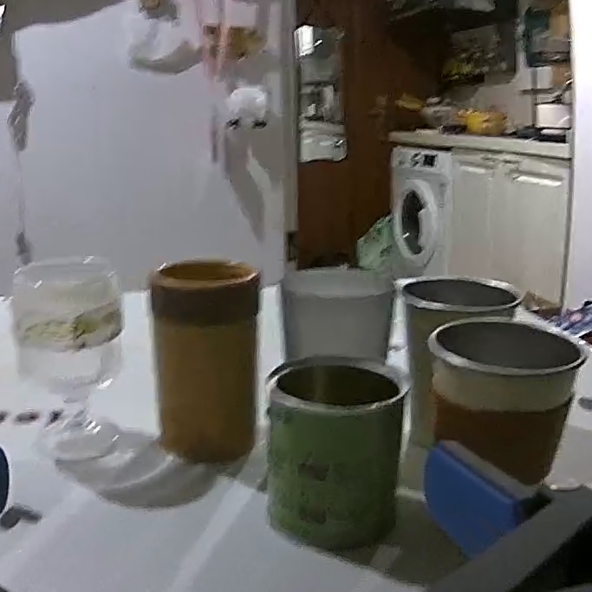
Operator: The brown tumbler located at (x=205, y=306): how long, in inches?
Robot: Approximately 5.2 inches.
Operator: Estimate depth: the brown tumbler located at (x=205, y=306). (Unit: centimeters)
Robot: It's 37.9 centimeters away.
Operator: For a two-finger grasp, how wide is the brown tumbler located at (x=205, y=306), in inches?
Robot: My estimate is 2.5 inches.
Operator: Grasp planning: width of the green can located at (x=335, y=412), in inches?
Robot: About 2.6 inches.
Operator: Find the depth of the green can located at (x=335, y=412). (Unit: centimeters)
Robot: Close to 29.4 centimeters.
